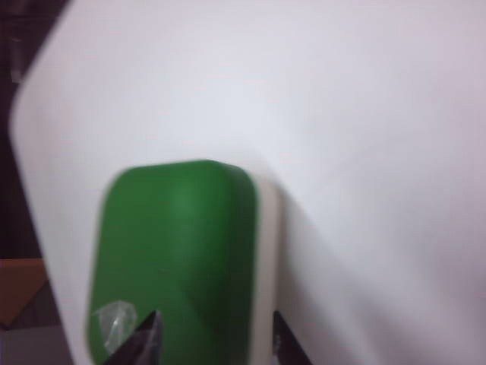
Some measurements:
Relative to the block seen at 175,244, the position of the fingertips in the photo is lower.
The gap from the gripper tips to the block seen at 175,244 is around 5 centimeters.
